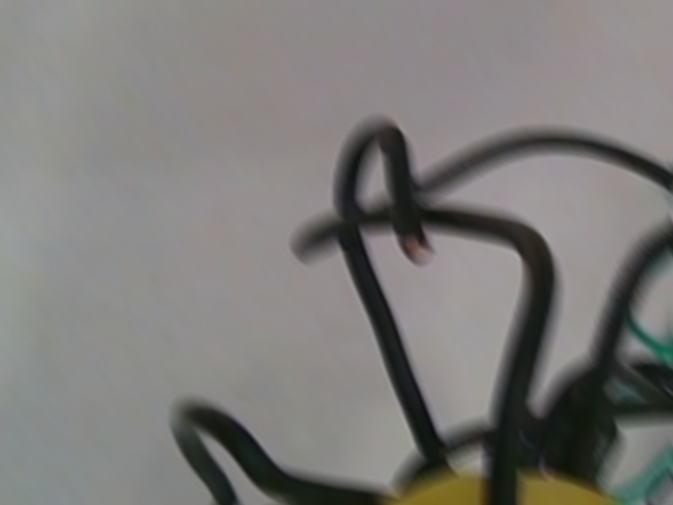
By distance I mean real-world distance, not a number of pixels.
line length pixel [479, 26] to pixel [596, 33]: 4cm
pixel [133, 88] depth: 25cm
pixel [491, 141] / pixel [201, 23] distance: 8cm
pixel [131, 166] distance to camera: 25cm
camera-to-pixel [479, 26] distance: 27cm
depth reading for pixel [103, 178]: 25cm
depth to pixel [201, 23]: 26cm
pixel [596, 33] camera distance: 27cm
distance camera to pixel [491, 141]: 26cm
